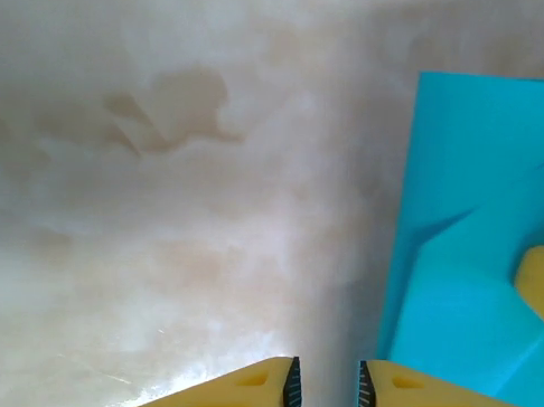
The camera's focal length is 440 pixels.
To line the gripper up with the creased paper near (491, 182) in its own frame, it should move 5 centimetres right and 2 centimetres up.
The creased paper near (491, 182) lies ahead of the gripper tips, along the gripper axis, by 6 centimetres.
